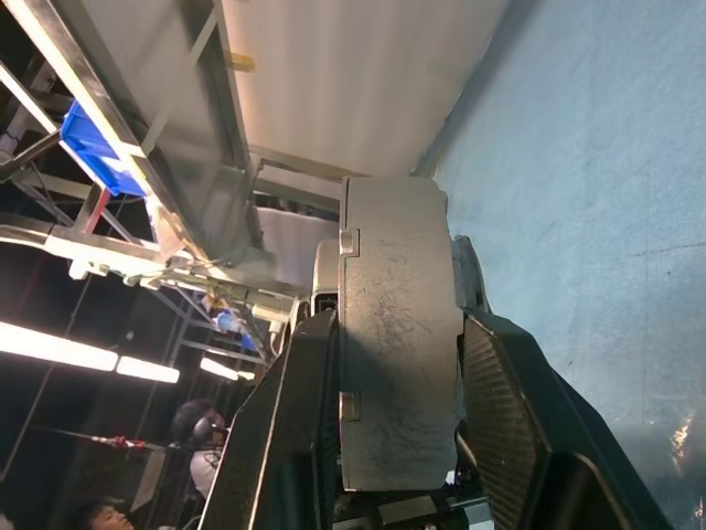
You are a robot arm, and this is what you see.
Quick check: how far is the spot at [456, 306] from the spot at [643, 262] in cm? Leave out the unit.
19.8
How far is the spot at [525, 202] away from the spot at [432, 458] in cm? Leave out the unit.
37.2
What's the camera depth reading for the spot at [432, 458] in cm? Leave out the unit.
9.3
The spot at [525, 202] vs the spot at [643, 262], which is nearer the lens?
spot at [643, 262]
